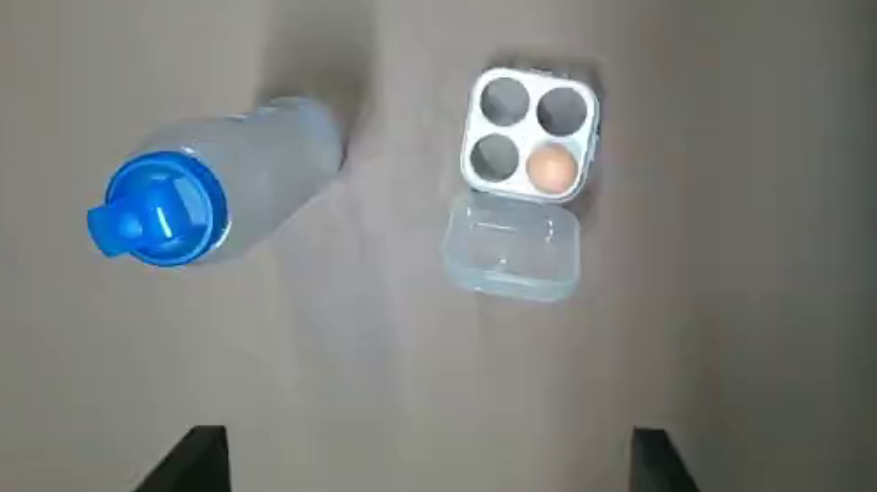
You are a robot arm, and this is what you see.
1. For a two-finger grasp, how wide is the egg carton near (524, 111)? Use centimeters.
Approximately 10.8 centimeters
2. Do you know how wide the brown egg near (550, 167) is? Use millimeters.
Approximately 41 millimeters
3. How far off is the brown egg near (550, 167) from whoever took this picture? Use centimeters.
Approximately 54.8 centimeters
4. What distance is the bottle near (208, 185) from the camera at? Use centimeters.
Approximately 36.9 centimeters
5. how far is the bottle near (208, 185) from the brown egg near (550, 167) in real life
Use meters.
Approximately 0.275 meters
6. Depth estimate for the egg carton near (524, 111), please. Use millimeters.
Approximately 568 millimeters
